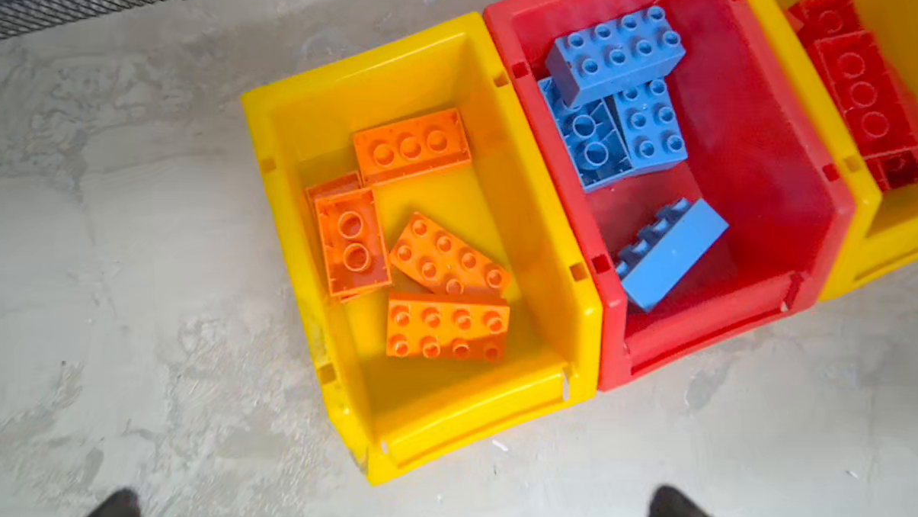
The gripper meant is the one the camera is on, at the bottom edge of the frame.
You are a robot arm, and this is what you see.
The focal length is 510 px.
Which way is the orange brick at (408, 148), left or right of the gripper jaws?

Right.

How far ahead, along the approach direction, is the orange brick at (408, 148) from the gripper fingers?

About 8.6in.

